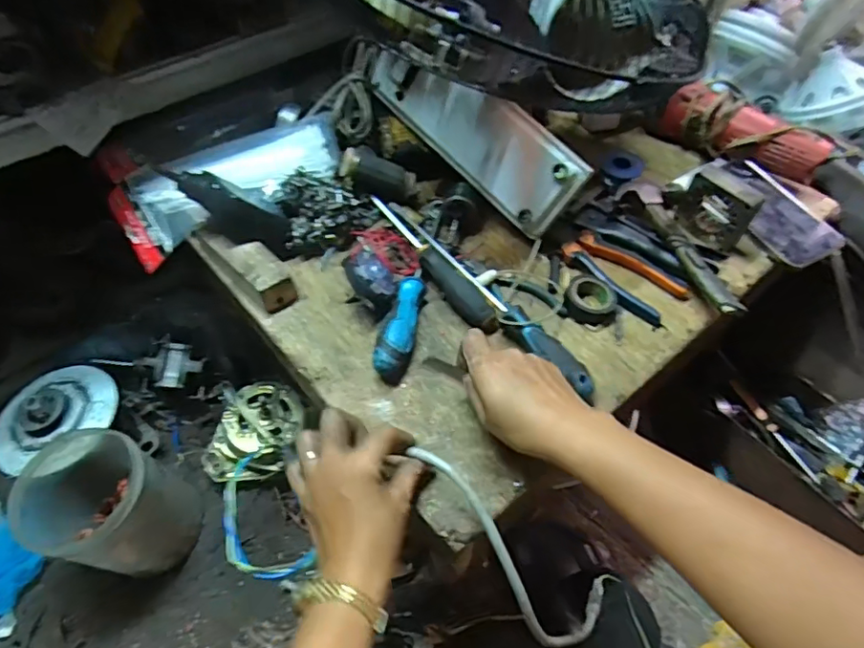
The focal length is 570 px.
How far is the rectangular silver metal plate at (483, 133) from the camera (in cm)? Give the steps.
Opposite edges: (380, 50), (565, 209)
True size parallel to the image plane ~ 27.7 cm
Size in the image = sqrt((565 - 380)**2 + (209 - 50)**2) = 244 px
Distance = focal length * true size / size in the image = 570 * 27.7 / 244 = 64.7 cm
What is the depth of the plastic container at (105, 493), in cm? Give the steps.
Opposite edges: (6, 506), (202, 506)
True size parallel to the image plane ~ 23.6 cm
Size in the image = 202 - 6 = 196 px
Distance = focal length * true size / size in the image = 570 * 23.6 / 196 = 68.6 cm
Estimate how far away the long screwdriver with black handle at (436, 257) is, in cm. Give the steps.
Opposite edges: (371, 200), (497, 327)
True size parallel to the image plane ~ 19.0 cm
Size in the image = sqrt((497 - 371)**2 + (327 - 200)**2) = 179 px
Distance = focal length * true size / size in the image = 570 * 19.0 / 179 = 60.5 cm
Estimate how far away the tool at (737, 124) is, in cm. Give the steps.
Opposite edges: (666, 103), (816, 170)
True size parallel to the image plane ~ 21.0 cm
Size in the image = sqrt((816 - 666)**2 + (170 - 103)**2) = 164 px
Distance = focal length * true size / size in the image = 570 * 21.0 / 164 = 73.0 cm
